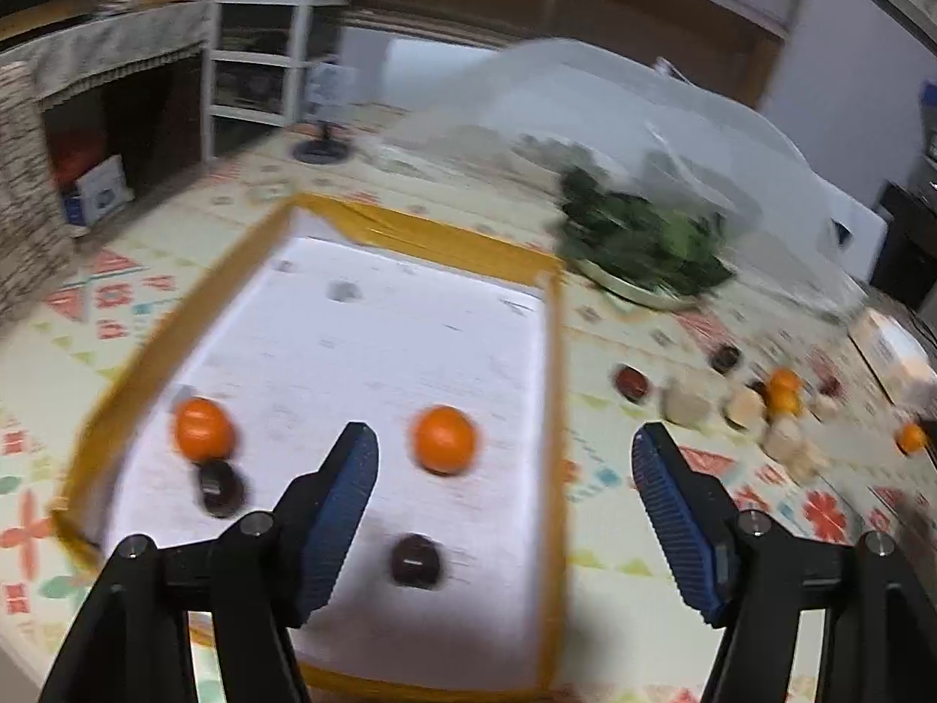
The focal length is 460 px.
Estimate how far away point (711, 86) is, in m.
1.380
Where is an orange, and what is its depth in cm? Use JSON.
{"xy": [445, 435], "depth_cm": 22.1}
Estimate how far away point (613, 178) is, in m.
0.614
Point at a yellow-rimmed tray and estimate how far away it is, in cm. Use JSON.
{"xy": [445, 312], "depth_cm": 34.0}
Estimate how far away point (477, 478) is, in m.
0.238
